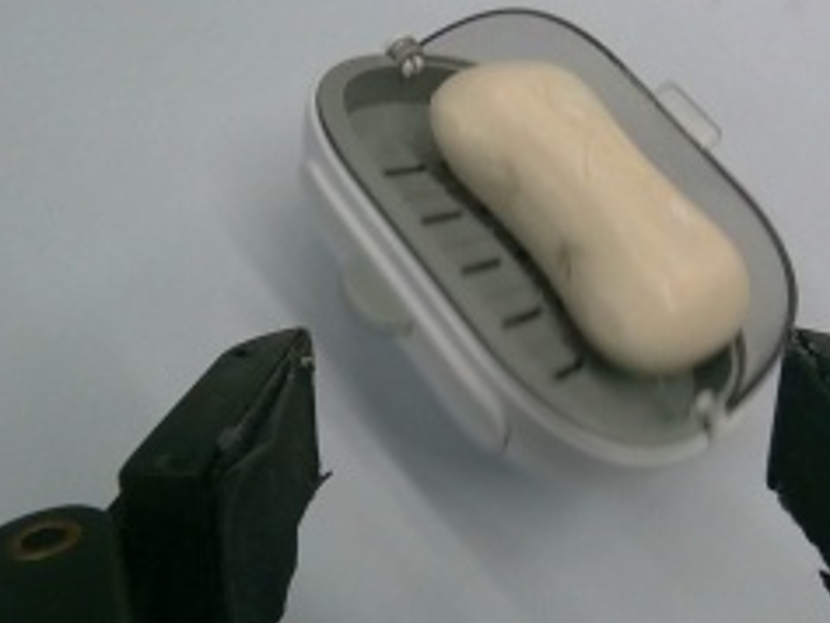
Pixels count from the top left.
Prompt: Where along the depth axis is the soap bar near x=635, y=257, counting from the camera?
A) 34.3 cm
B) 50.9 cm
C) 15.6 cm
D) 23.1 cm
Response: C)

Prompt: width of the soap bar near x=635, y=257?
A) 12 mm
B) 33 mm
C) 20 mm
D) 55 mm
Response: B)

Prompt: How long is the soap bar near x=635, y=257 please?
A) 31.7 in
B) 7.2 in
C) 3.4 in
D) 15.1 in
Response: C)

